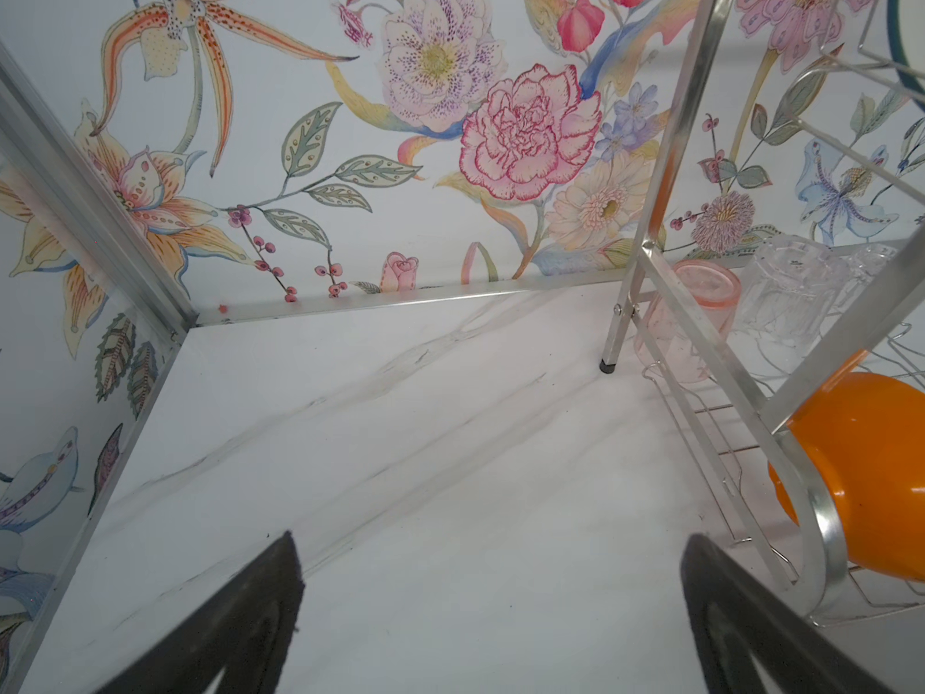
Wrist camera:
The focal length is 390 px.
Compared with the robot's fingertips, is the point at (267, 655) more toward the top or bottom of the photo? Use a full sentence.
The point at (267, 655) is nearer the bottom of the photo than the robot's fingertips.

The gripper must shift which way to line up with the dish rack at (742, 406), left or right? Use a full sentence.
To bring the tool in line with the dish rack at (742, 406), nudge it right.

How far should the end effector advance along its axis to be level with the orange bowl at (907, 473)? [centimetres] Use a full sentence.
The approach-axis offset between the TCP and the orange bowl at (907, 473) is 8.9 centimetres.

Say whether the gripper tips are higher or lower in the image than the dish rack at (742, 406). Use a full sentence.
The gripper tips are lower in the image.

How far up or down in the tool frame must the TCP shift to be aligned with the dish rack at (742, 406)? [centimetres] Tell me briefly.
It's 4.3 centimetres down in the gripper's frame.

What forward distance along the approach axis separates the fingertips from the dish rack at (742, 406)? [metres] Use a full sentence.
Along where the gripper points, the separation between its tips and the dish rack at (742, 406) is 0.117 metres.

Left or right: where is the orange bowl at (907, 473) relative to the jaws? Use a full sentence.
To center on the orange bowl at (907, 473), the arm must translate right.

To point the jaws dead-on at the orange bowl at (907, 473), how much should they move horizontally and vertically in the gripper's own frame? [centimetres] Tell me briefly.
Shift 22.0 centimetres to the right and 6.4 centimetres down.

